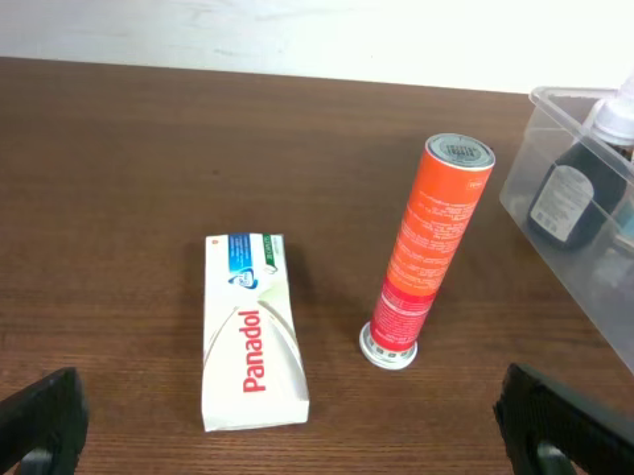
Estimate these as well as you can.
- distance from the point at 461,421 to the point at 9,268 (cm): 30
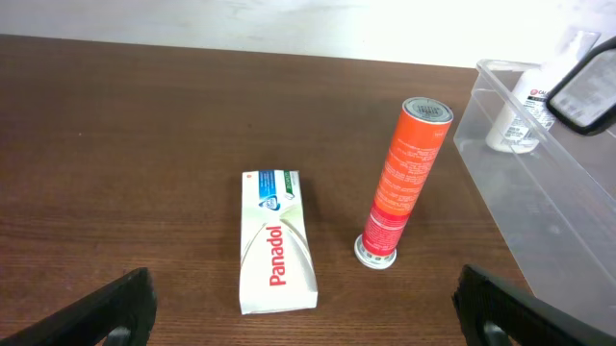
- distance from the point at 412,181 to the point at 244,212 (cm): 13
